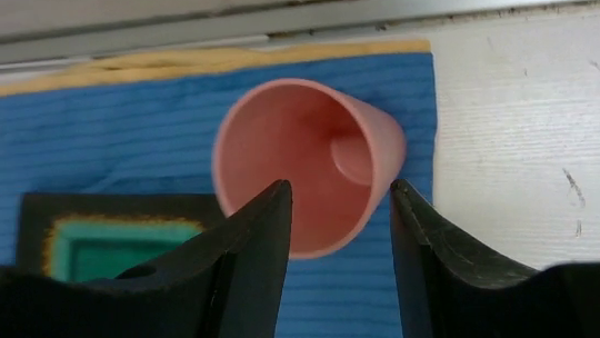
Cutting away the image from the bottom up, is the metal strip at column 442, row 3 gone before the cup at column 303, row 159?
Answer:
no
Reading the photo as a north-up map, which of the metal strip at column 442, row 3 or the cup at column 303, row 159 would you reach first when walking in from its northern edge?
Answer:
the metal strip
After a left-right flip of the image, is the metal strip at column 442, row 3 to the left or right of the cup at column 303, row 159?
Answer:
left
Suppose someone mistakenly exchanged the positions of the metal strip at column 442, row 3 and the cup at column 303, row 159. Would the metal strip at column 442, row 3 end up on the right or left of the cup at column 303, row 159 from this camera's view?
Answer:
left
